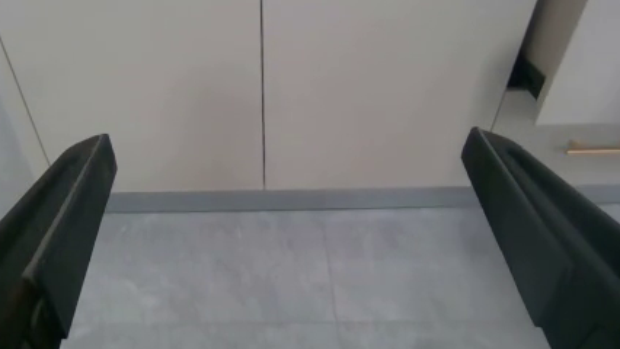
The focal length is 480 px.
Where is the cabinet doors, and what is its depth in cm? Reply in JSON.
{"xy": [252, 19], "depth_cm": 72.2}
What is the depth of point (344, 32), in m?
0.737
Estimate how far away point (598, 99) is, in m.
0.723
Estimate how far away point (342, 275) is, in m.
0.929
